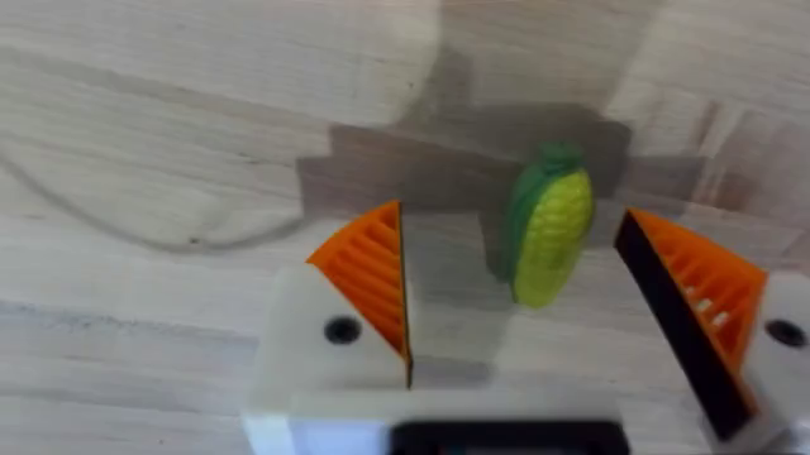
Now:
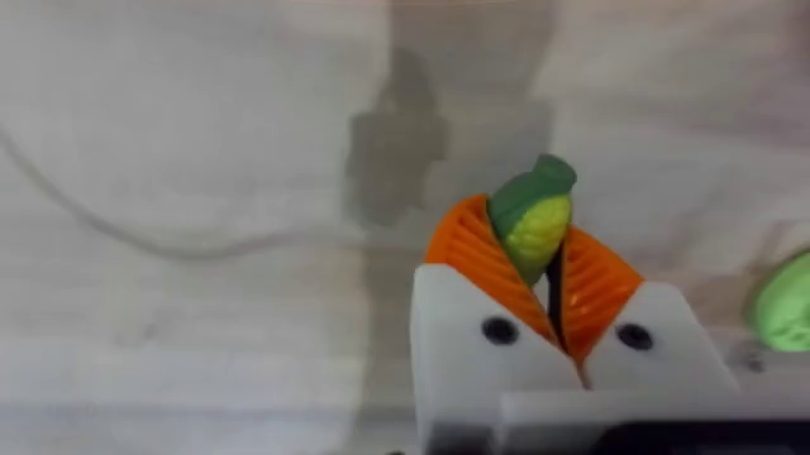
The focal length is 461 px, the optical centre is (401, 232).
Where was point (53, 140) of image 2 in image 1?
out of view
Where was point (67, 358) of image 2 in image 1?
[102, 244]
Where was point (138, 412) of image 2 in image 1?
[185, 322]
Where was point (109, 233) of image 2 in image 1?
[164, 76]
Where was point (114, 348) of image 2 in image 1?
[161, 239]
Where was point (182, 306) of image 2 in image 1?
[253, 195]
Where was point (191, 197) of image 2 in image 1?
[285, 34]
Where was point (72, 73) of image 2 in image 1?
out of view
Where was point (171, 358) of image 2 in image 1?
[232, 261]
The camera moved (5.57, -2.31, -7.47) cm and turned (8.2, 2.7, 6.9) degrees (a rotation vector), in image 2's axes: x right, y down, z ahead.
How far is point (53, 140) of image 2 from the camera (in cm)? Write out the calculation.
Match in image 1: out of view, so can't triangulate
Estimated depth ≈ 23.1 cm
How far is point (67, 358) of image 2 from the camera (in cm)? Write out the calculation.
Match in image 1: (102, 244)
Lens distortion: small
Corrected for the turn = (102, 244) rotated by (-8.2, -2.7, -6.9) degrees = (72, 352)
Disparity in y = 352 - 358 = -6 px, too small to triangulate
Estimated depth ≈ 27.8 cm
